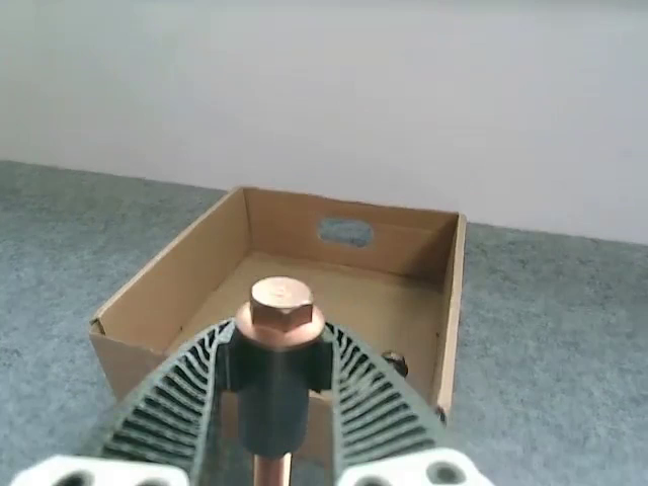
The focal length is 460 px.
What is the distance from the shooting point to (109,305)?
0.251 metres

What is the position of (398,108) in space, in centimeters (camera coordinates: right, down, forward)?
(6.3, -12.6, 42.7)

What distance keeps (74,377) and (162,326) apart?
0.066 metres

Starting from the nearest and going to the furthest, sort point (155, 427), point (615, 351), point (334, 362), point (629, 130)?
point (155, 427) < point (334, 362) < point (615, 351) < point (629, 130)

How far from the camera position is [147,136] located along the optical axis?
512 mm

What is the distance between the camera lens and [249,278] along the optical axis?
1.249ft

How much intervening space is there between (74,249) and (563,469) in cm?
42.8

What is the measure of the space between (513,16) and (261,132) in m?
0.252

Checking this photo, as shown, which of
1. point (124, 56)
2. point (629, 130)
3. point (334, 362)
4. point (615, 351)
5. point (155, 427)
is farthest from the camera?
point (124, 56)

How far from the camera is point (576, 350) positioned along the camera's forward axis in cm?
31.7

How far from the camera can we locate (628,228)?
433 mm

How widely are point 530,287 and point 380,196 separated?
172mm

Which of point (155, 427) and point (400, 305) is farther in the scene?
point (400, 305)

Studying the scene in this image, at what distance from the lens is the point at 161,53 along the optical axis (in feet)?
1.500

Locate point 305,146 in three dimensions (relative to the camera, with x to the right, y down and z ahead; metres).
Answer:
(-0.026, -0.100, 0.469)

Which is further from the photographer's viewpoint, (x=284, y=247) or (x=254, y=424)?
(x=284, y=247)

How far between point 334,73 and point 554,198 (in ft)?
0.782

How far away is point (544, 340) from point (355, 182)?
0.778 ft

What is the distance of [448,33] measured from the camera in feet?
1.262

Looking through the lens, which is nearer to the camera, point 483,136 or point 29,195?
point 483,136

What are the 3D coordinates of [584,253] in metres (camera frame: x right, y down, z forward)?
(0.236, 0.010, 0.427)

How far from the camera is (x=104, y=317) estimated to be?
24.8 centimetres

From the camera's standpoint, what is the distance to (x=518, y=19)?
0.367 m
